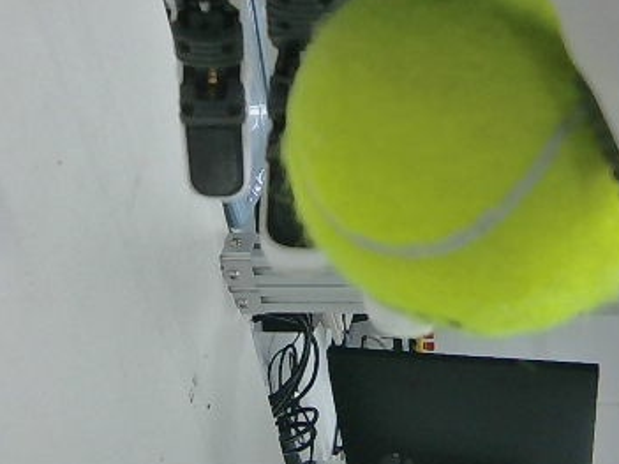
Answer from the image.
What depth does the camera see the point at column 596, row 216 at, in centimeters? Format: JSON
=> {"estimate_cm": 10}
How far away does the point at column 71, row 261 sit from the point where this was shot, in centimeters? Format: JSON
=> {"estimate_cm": 41}
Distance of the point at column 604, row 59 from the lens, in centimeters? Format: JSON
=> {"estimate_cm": 8}
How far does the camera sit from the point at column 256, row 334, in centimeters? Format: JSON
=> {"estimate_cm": 78}
